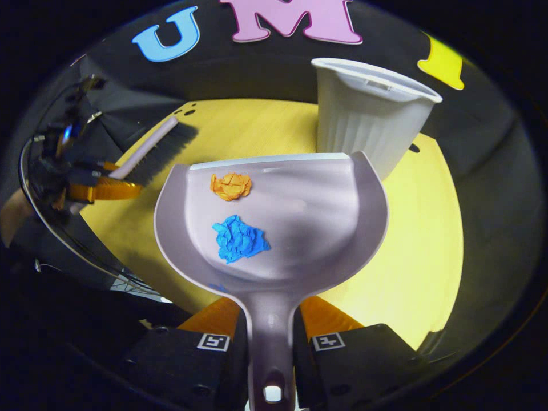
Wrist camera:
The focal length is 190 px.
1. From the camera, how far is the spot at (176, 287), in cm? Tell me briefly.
Close to 28 cm.
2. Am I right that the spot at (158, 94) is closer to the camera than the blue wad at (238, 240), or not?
no
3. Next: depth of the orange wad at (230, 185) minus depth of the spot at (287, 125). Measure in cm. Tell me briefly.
-34 cm, approximately.
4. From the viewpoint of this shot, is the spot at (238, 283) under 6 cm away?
no
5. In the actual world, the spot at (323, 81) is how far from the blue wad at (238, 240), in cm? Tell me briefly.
It comes to 26 cm.
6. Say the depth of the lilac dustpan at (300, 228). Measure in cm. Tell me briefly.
It's about 16 cm away.
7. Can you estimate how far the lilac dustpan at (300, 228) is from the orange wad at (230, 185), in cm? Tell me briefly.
About 8 cm, straight-line.
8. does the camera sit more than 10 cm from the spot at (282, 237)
yes
